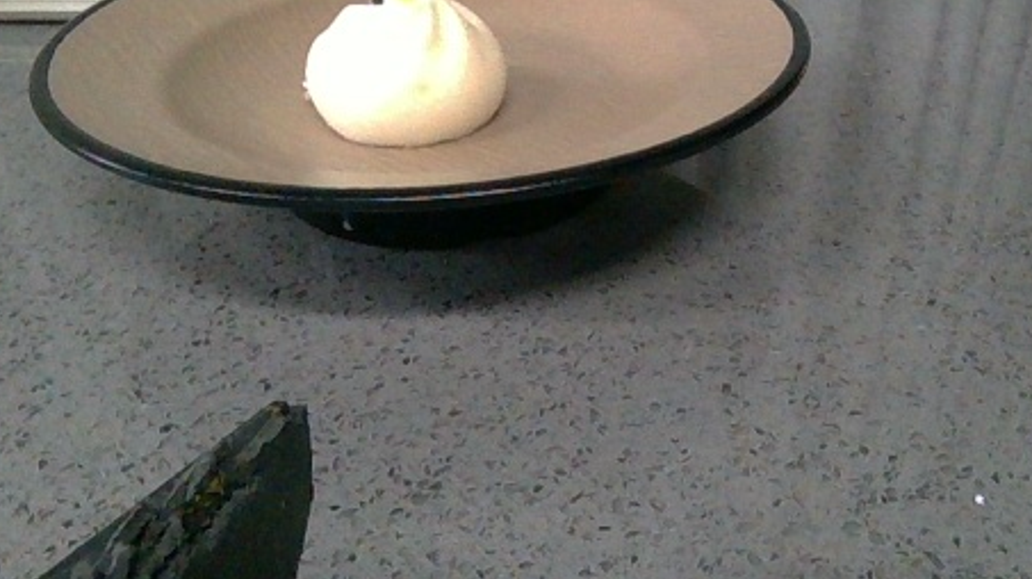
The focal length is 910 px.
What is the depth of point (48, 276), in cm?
24.4
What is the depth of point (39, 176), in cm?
29.3
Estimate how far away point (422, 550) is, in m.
0.166
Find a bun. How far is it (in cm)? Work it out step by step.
Location: (402, 69)
Edge pixels: (306, 66), (506, 66)
Apparent size = 506 - 306 = 200 px
Physical size ≈ 5.7 cm
Distance from the camera = focal length * physical size / apparent size = 910 * 5.7 / 200 = 25.9 cm
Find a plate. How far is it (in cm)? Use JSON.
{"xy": [634, 35], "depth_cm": 32.2}
